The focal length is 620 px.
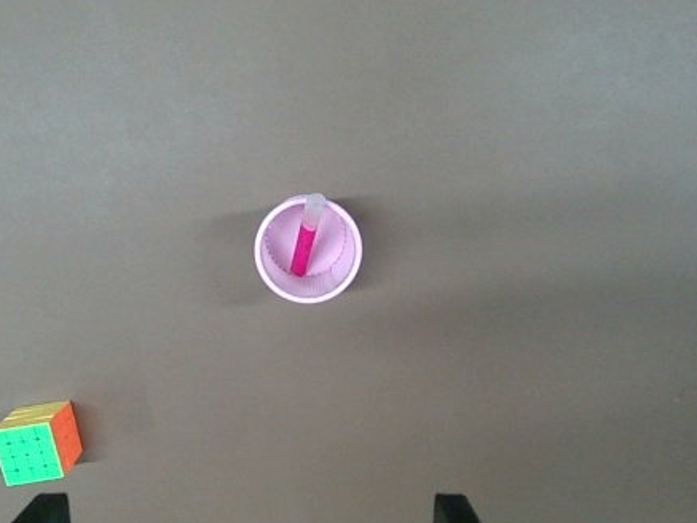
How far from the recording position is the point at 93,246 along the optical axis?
23.55 inches

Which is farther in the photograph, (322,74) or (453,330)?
(453,330)

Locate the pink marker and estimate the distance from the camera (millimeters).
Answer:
(303, 243), 557 millimeters

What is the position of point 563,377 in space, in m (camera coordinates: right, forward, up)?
(0.225, 0.664, -0.122)

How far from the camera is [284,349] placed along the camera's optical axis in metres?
0.633

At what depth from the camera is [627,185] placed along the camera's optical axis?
63.9cm

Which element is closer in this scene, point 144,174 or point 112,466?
point 144,174

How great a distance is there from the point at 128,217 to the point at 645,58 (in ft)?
1.700

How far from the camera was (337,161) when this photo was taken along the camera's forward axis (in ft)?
1.995

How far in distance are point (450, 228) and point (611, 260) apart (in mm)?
168

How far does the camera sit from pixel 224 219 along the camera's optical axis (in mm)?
606

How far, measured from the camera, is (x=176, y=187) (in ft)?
1.960

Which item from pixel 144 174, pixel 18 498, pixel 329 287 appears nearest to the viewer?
pixel 329 287

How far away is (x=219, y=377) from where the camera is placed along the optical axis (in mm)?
631

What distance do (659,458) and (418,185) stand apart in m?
0.401

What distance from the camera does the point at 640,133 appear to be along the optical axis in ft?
2.071

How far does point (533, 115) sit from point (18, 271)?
531 mm

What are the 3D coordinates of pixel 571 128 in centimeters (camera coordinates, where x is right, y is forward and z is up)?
(21.3, 62.4, 12.7)
